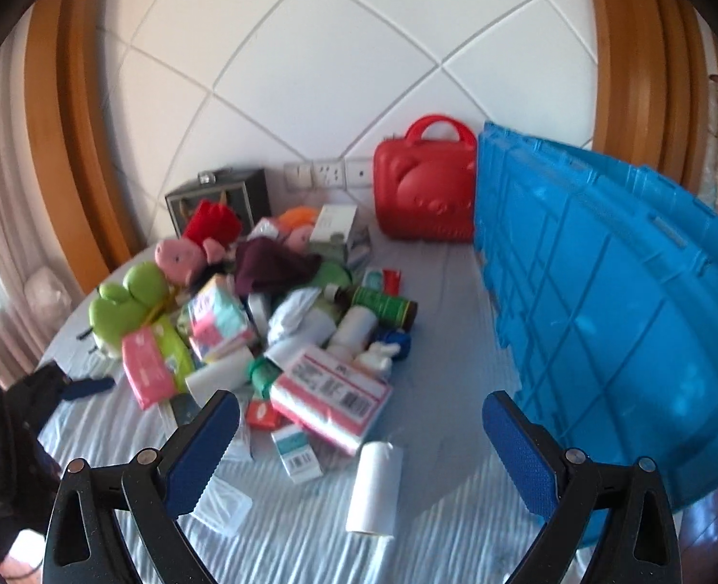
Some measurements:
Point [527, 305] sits 26 centimetres from the camera.
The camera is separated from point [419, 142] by 57 centimetres.
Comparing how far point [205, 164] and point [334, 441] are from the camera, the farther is point [205, 164].
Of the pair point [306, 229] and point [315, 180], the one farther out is point [315, 180].
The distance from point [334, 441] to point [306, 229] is 46 centimetres.
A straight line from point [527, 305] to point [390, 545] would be 28 centimetres long.
